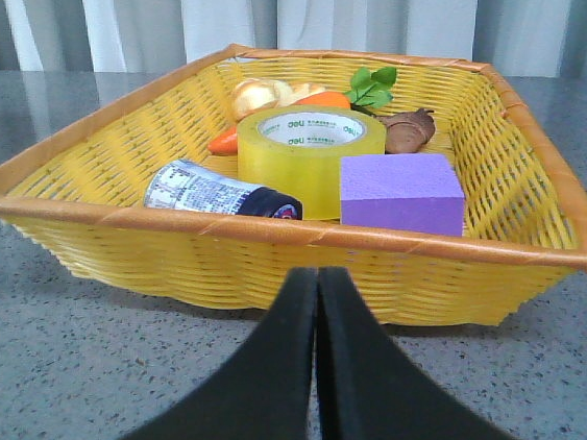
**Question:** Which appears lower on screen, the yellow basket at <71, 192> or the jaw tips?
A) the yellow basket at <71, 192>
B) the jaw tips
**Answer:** B

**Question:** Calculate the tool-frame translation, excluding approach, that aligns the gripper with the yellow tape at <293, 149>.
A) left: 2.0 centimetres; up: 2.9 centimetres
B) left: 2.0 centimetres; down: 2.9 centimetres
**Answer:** B

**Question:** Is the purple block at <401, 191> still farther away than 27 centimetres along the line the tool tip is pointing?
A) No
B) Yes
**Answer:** A

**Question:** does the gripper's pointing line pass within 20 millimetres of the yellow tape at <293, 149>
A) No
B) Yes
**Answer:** A

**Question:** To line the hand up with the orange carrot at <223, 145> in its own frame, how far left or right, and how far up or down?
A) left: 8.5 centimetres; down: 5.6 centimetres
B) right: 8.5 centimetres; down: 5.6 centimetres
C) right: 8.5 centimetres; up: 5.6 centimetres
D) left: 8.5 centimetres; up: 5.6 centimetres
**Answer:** A

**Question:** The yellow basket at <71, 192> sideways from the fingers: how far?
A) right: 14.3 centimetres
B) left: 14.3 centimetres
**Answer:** B

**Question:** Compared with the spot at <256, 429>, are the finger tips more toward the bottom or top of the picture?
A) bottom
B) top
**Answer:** B

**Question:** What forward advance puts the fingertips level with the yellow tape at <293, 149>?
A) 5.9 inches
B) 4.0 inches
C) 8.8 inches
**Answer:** C

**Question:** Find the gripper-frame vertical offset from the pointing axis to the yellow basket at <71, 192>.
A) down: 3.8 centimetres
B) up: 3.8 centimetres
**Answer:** A

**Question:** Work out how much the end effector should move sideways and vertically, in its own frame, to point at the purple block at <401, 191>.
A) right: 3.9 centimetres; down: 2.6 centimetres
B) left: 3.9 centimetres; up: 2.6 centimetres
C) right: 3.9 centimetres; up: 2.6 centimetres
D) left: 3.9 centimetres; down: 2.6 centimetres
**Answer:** A

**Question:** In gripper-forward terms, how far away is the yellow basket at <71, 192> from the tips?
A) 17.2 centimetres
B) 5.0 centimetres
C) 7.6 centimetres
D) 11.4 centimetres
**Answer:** A

